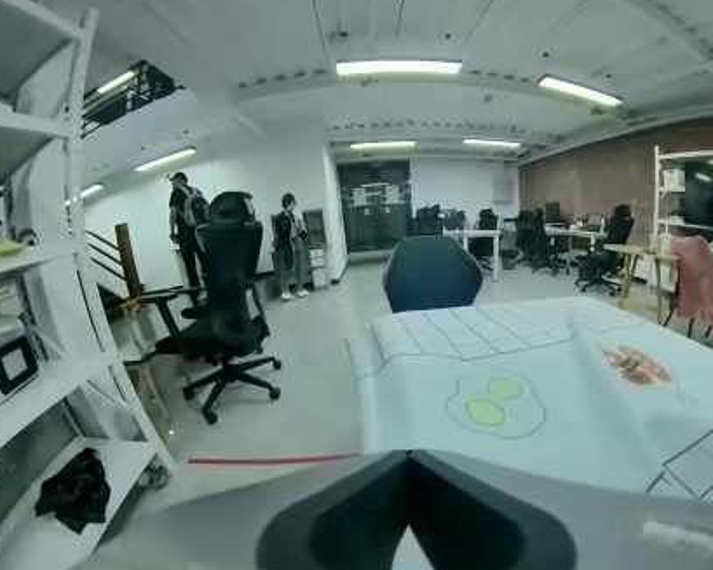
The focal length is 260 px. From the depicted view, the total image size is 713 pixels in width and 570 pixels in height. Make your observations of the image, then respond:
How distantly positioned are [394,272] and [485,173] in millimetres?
5384

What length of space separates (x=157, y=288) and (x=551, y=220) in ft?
25.917

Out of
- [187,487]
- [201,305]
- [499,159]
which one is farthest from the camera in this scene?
[499,159]

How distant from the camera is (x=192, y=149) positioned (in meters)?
3.740

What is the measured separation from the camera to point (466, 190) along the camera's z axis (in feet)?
17.240

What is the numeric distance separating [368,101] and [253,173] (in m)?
2.085

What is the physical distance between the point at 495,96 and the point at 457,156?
1897 mm

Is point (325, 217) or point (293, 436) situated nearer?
point (293, 436)

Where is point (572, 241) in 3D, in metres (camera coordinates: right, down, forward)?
(4.180, -0.999, 4.155)

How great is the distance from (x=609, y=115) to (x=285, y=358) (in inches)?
216.84

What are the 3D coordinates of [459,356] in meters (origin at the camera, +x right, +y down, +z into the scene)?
(0.166, 0.116, 0.395)

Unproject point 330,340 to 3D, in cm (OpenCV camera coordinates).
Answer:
(-22.5, 46.5, 218.5)

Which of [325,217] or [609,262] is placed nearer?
[609,262]

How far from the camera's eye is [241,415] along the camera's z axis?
1.303 meters

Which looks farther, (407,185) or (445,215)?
(407,185)

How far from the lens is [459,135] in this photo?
457.9 centimetres

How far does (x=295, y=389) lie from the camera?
1508 mm

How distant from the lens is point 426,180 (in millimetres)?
5276

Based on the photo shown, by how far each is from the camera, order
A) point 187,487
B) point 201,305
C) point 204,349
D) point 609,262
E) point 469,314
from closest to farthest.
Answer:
point 469,314 < point 187,487 < point 204,349 < point 201,305 < point 609,262

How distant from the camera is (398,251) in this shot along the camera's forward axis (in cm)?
113.3

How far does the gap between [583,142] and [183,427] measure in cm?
661.4

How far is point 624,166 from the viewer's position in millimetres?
2835

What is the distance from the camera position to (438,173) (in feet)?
17.159
